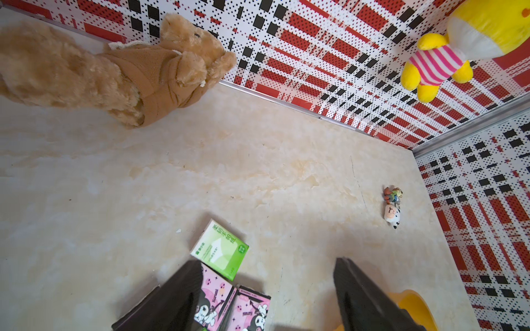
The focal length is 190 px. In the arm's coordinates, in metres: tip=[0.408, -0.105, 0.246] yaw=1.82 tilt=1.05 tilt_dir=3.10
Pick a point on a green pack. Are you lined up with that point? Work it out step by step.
Green pack: pixel (219, 250)
Where the gripper would land if lowered straight down: (199, 273)
Gap right in the image ~ 0.021 m
Gap up in the image ~ 0.029 m
Image right, in the arm's axes = (cos(yaw), sin(yaw)) = (cos(1.82), sin(1.82)) = (-0.247, 0.969)
Image up, in the arm's axes = (-sin(yaw), cos(yaw)) = (-0.969, -0.247)
Move = gap right * image right + gap up * image up = 0.021 * (-0.247, 0.969) + 0.029 * (-0.969, -0.247) = (-0.033, 0.013) m
Target = tip + move = (0.408, -0.105) + (-0.033, 0.013) = (0.375, -0.092) m
Distance to move = sqrt((-0.033)**2 + 0.013**2) = 0.035 m
Lined up (within 0.02 m)? 0.035 >= 0.02, so no
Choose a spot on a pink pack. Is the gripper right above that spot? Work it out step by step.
Pink pack: pixel (251, 304)
Where the gripper would land if lowered straight down: (199, 273)
Gap right in the image ~ 0.075 m
Gap up in the image ~ -0.037 m
Image right, in the arm's axes = (cos(yaw), sin(yaw)) = (cos(1.82), sin(1.82)) = (-0.247, 0.969)
Image up, in the arm's axes = (-sin(yaw), cos(yaw)) = (-0.969, -0.247)
Move = gap right * image right + gap up * image up = 0.075 * (-0.247, 0.969) + (-0.037) * (-0.969, -0.247) = (0.017, 0.082) m
Target = tip + move = (0.408, -0.105) + (0.017, 0.082) = (0.425, -0.023) m
Distance to move = sqrt(0.017**2 + 0.082**2) = 0.084 m
Lined up (within 0.02 m)? 0.084 >= 0.02, so no
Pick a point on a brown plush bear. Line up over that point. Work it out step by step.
Brown plush bear: pixel (138, 80)
Where the gripper would land if lowered straight down: (199, 273)
Gap right in the image ~ -0.128 m
Gap up in the image ~ 0.211 m
Image right, in the arm's axes = (cos(yaw), sin(yaw)) = (cos(1.82), sin(1.82)) = (-0.247, 0.969)
Image up, in the arm's axes = (-sin(yaw), cos(yaw)) = (-0.969, -0.247)
Move = gap right * image right + gap up * image up = -0.128 * (-0.247, 0.969) + 0.211 * (-0.969, -0.247) = (-0.173, -0.176) m
Target = tip + move = (0.408, -0.105) + (-0.173, -0.176) = (0.235, -0.281) m
Distance to move = sqrt((-0.173)**2 + (-0.176)**2) = 0.247 m
Already lined up (within 0.02 m)? 0.247 >= 0.02, so no
